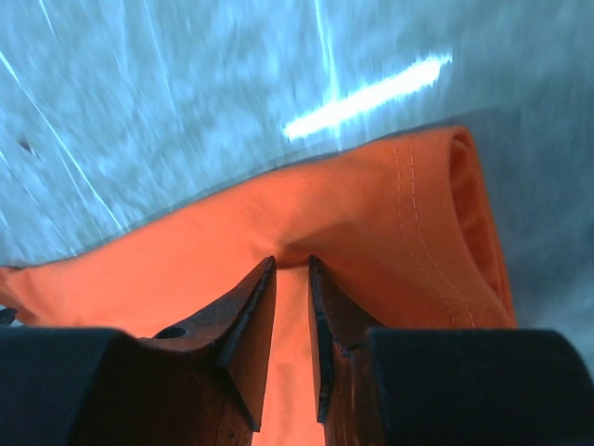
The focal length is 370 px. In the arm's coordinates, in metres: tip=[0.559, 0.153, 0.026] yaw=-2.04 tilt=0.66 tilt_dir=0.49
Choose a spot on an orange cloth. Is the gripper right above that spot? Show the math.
Orange cloth: at (393, 213)
Spot straight below the gripper: (296, 261)
Gap right in the image ≈ 0.039 m
Gap up in the image ≈ 0.034 m
Image right, in the arm's axes = (cos(yaw), sin(yaw)) = (cos(-2.04), sin(-2.04)) = (-0.452, -0.892)
Image up, in the arm's axes = (-sin(yaw), cos(yaw)) = (0.892, -0.452)
Move = gap right × image right + gap up × image up = 0.039 × (-0.452, -0.892) + 0.034 × (0.892, -0.452) = (0.013, -0.050) m
New position = tip + move = (0.559, 0.153) + (0.013, -0.050) = (0.572, 0.103) m
Length of the move = √(0.013² + (-0.050)²) = 0.052 m
Lined up (within 0.02 m)? 0.052 ≥ 0.02, so no
